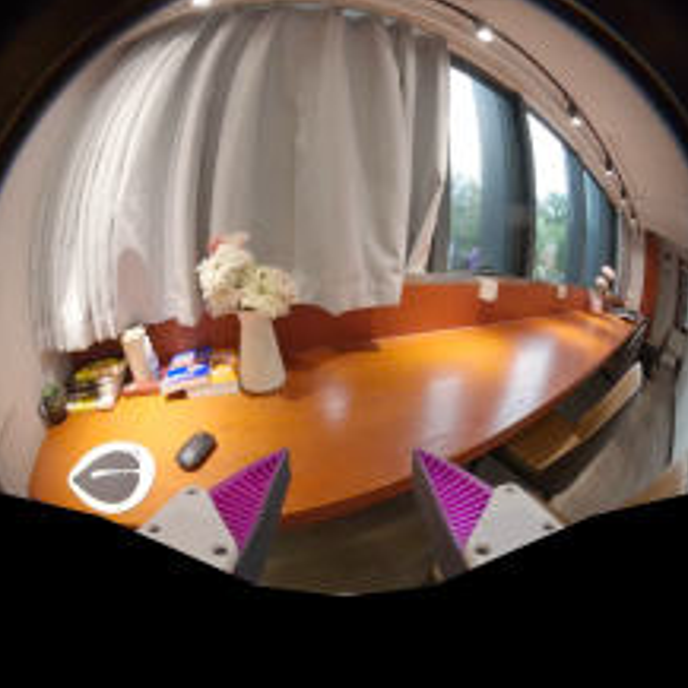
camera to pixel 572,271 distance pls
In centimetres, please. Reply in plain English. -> The range from the camera to pixel 572,271 is 166.0 cm.
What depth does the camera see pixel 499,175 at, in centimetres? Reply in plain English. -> From where the picture was taken, pixel 499,175 is about 120.2 cm away.
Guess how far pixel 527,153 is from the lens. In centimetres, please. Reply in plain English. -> Pixel 527,153 lies at roughly 103.9 cm from the camera.
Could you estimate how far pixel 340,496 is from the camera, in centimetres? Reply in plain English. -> The distance from the camera to pixel 340,496 is 40.6 cm.
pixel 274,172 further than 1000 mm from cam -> No.
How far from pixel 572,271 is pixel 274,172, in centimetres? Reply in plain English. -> As the crow flies, pixel 274,172 to pixel 572,271 is 233.9 cm.
